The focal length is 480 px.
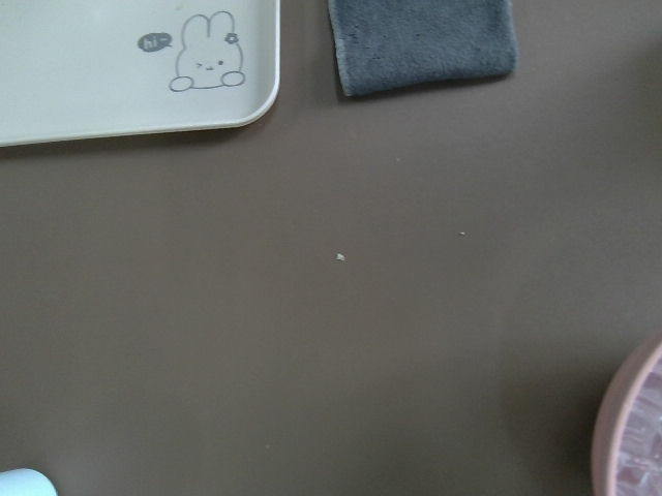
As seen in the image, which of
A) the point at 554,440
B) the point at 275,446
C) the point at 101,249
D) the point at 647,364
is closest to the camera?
the point at 647,364

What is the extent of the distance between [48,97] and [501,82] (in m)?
0.351

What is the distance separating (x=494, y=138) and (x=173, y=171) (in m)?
0.234

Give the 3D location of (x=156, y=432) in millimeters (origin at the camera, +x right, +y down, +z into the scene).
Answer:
(-122, 130, 333)

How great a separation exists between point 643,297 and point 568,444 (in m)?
0.104

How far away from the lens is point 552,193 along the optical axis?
31.8cm

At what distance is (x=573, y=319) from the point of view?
30.4 cm

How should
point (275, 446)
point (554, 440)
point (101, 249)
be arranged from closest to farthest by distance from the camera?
point (554, 440), point (275, 446), point (101, 249)

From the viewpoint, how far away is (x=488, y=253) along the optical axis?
0.318m

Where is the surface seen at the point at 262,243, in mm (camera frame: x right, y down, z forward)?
(-50, -2, 342)

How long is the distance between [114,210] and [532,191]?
0.302 m

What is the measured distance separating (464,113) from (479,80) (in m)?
0.026

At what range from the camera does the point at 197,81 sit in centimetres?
36.6

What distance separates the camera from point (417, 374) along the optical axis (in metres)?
0.314

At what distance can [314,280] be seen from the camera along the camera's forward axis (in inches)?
13.09

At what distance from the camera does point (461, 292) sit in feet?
1.040

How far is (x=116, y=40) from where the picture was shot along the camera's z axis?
1.258 ft

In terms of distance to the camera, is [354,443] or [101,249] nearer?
[354,443]

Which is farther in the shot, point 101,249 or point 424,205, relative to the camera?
point 101,249

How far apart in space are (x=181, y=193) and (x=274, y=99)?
0.323 ft

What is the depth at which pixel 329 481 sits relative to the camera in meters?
0.312

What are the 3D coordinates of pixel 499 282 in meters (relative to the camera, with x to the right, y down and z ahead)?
(0.110, 0.024, 0.314)
